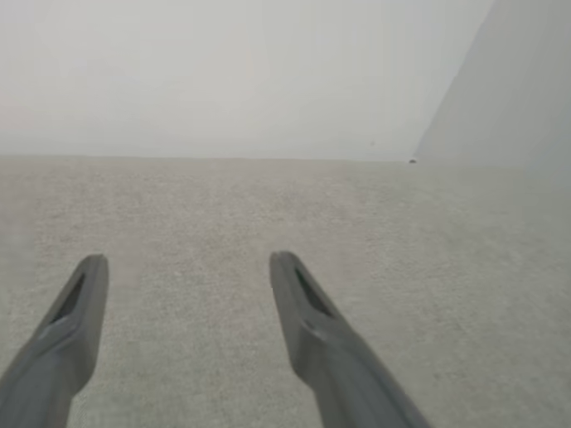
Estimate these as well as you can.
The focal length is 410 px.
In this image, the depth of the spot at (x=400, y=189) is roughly 43.4 centimetres.
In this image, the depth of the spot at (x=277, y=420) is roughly 18.6 centimetres.
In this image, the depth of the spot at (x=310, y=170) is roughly 42.0 centimetres.
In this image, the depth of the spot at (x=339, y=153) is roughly 72.8 centimetres.
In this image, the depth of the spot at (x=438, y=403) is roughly 22.5 centimetres.
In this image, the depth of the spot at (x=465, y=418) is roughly 22.3 centimetres.
